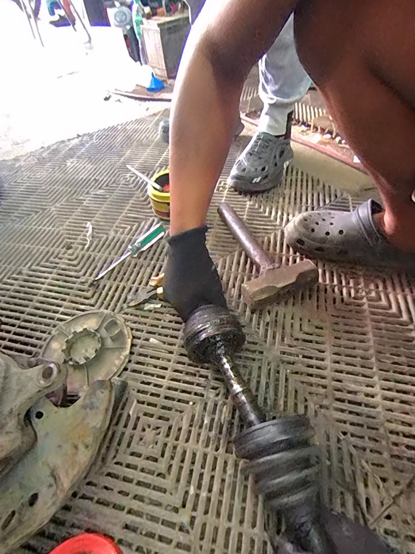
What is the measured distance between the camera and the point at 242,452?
0.922ft

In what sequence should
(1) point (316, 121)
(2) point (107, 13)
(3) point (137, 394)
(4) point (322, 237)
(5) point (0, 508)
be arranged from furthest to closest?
(2) point (107, 13), (1) point (316, 121), (4) point (322, 237), (3) point (137, 394), (5) point (0, 508)

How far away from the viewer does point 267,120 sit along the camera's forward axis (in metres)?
0.674

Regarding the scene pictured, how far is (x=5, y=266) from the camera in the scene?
0.547m

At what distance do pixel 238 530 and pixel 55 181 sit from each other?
818 mm

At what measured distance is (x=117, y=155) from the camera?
0.828 meters

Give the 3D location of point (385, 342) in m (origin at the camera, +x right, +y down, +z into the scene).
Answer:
(0.261, 0.096, 0.406)

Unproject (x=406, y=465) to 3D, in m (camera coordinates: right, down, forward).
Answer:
(0.227, 0.215, 0.316)

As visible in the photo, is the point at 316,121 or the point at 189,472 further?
the point at 316,121

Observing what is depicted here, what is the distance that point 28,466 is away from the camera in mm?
267

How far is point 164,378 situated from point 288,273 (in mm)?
248

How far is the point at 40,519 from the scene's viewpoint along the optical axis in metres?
0.240

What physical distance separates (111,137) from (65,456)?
899 millimetres

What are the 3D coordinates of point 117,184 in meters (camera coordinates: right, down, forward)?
(-0.237, -0.243, 0.726)

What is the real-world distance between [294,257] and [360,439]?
301 millimetres

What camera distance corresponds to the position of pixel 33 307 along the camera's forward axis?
1.596 ft

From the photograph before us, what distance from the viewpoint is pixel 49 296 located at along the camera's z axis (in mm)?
504

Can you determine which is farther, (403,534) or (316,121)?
(316,121)

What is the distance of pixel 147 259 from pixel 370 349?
0.409 m

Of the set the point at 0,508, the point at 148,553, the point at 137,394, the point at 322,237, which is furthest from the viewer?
the point at 322,237

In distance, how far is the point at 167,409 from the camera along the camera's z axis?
376 millimetres

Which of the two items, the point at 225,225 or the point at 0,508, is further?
the point at 225,225

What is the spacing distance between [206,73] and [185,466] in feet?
1.456
